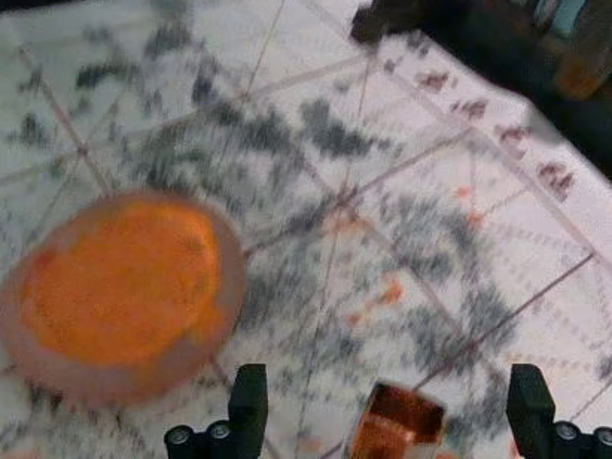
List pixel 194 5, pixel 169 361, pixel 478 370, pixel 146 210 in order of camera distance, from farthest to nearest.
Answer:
pixel 194 5 → pixel 146 210 → pixel 478 370 → pixel 169 361

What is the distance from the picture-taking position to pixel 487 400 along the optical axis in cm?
25.0

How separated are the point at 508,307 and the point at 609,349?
51mm

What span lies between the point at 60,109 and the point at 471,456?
279 millimetres

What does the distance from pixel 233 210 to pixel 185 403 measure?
101 millimetres

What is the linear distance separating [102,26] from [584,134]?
0.323 meters

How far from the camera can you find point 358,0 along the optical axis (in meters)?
0.440

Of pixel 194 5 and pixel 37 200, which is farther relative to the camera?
pixel 194 5

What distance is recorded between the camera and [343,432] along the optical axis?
237 mm

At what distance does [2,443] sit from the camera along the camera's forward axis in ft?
0.754

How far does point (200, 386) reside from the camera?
24.7cm

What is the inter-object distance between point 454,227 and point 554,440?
6.89 inches

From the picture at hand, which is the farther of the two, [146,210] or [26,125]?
[26,125]

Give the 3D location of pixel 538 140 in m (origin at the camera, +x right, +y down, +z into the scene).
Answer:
(0.142, -0.054, 0.346)

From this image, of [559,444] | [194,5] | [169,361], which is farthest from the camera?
[194,5]

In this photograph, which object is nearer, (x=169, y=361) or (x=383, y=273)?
(x=169, y=361)

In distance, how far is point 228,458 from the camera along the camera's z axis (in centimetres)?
13.4

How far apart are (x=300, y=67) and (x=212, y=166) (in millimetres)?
105

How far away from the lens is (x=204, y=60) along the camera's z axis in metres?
0.380

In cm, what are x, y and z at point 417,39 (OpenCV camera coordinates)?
(8.1, -13.8, 41.5)

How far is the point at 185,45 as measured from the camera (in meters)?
0.387

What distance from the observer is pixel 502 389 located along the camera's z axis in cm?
25.4

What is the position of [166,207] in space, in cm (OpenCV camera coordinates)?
(-6.5, -1.0, 28.4)
